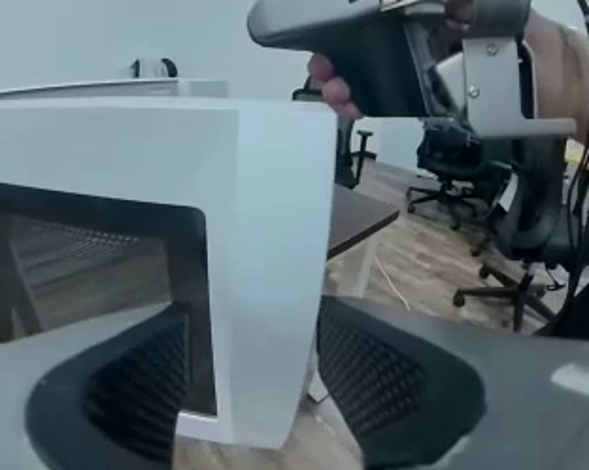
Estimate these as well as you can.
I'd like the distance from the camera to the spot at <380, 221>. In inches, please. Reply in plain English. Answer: In this image, the depth of the spot at <380, 221> is roughly 23.3 inches.
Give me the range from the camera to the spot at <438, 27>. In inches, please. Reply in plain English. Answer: Along the camera's viewing axis, the spot at <438, 27> is 4.6 inches out.
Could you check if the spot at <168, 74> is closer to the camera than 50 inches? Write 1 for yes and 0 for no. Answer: 0
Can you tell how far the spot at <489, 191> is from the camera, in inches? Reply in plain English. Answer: Looking through the camera, the spot at <489, 191> is about 73.4 inches away.
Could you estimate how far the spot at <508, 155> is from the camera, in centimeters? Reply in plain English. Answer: The camera sees the spot at <508, 155> at a depth of 166.2 centimeters.
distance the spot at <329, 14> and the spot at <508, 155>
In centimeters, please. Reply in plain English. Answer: The spot at <329, 14> and the spot at <508, 155> are 212.7 centimeters apart.
